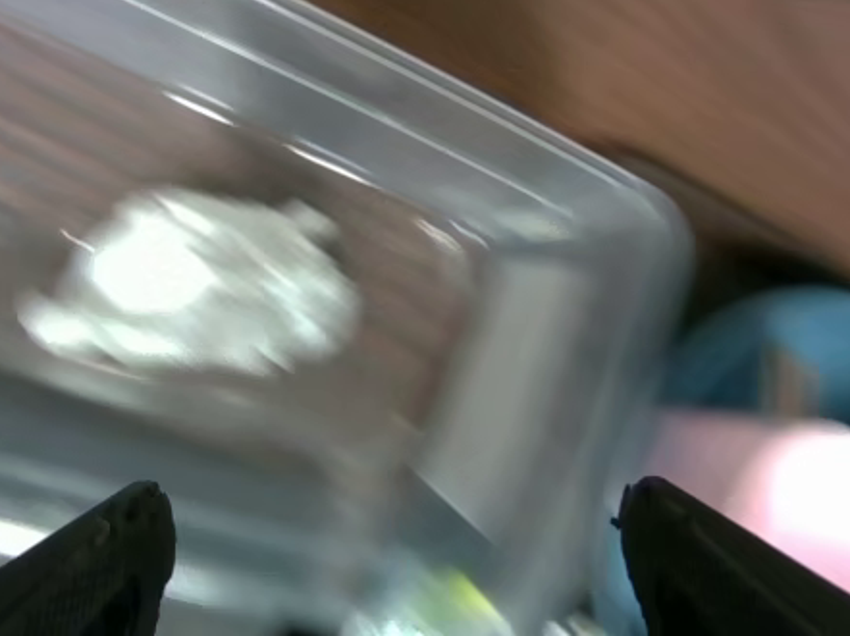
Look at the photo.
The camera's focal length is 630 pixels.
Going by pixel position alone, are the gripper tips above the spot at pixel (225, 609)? Yes.
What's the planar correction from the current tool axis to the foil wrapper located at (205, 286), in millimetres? It's 66 millimetres to the left and 25 millimetres down.
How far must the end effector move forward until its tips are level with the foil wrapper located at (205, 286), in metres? 0.131 metres.
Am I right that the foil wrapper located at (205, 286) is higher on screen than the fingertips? Yes.
